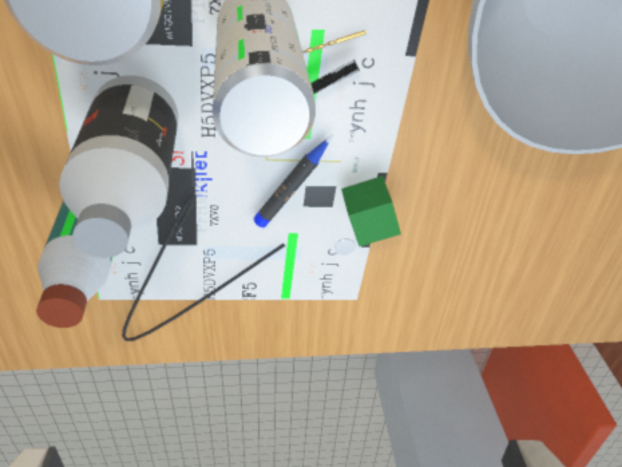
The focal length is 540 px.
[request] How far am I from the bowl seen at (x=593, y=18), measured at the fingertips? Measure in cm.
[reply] Roughly 39.8 centimetres
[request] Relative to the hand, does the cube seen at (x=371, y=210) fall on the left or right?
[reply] Right
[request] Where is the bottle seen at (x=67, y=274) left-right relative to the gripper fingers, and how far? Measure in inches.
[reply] 5.6 inches left
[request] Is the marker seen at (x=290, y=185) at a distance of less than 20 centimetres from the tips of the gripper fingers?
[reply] No
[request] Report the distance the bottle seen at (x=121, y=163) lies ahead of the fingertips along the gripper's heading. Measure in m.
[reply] Roughly 0.206 metres
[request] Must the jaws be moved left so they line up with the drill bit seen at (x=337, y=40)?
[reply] No
